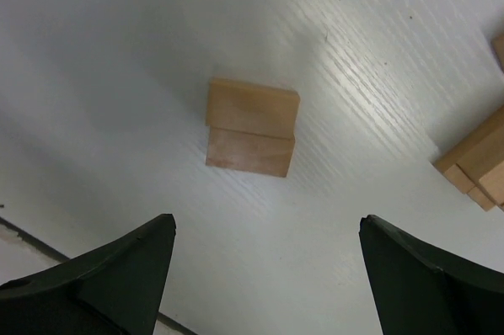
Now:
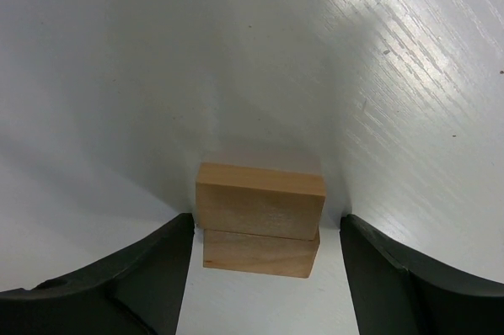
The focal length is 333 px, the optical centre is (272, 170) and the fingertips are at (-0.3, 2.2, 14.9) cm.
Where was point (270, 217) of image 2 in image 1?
[261, 118]
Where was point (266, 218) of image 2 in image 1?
[258, 119]
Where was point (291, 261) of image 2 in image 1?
[274, 159]
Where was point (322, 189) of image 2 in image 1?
[297, 97]
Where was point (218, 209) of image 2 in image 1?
[223, 108]
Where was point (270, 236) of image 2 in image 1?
[259, 135]
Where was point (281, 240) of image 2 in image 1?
[268, 139]
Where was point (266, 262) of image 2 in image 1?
[256, 159]
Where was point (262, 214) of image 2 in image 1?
[255, 114]
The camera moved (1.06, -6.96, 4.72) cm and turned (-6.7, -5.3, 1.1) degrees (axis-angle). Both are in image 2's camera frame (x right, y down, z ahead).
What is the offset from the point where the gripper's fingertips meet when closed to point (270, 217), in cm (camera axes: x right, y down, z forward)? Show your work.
In image 1: (261, 118)
Lens distortion: small
Without the rotation = (261, 118) rotated by (6.7, 5.3, -1.1) degrees = (291, 77)
Parallax in y = 77 - 217 = -140 px
Pixels from centre = 77 - 170 = -93 px
Depth = (focal length * move down - pixels from centre * move ahead) / parallax = (333 * (-6.96) - (-93) * 4.72) / (-140) = (-2317.68 - (-438.96)) / (-140) = -1878.72 / (-140) = 13.4 cm
Right of the camera = (x - centre x) * depth / focal length = (270 - 272) * 13.4 / 333 = -0.1 cm
Down from the camera = (y - centre y) * depth / focal length = (217 - 170) * 13.4 / 333 = 1.9 cm
From the fingertips = (right, down, depth) - fingertips = (-0.1, 1.9, 13.4) - (-0.3, 2.2, 14.9) = (0.2, -0.3, -1.5) cm
Would the fingertips close on that exact spot? maybe
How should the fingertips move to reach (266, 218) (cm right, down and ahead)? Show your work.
In image 1: (258, 119)
Lens distortion: small
Without the rotation = (258, 119) rotated by (6.7, 5.3, -1.1) degrees = (288, 78)
Parallax in y = 78 - 218 = -140 px
Pixels from centre = 78 - 170 = -92 px
Depth = (focal length * move down - pixels from centre * move ahead) / parallax = (333 * (-6.96) - (-92) * 4.72) / (-140) = (-2317.68 - (-434.24)) / (-140) = -1883.44 / (-140) = 13.5 cm
Right of the camera = (x - centre x) * depth / focal length = (266 - 272) * 13.5 / 333 = -0.2 cm
Down from the camera = (y - centre y) * depth / focal length = (218 - 170) * 13.5 / 333 = 1.9 cm
From the fingertips = (right, down, depth) - fingertips = (-0.2, 1.9, 13.5) - (-0.3, 2.2, 14.9) = (0.1, -0.3, -1.4) cm
Would the fingertips close on that exact spot? maybe
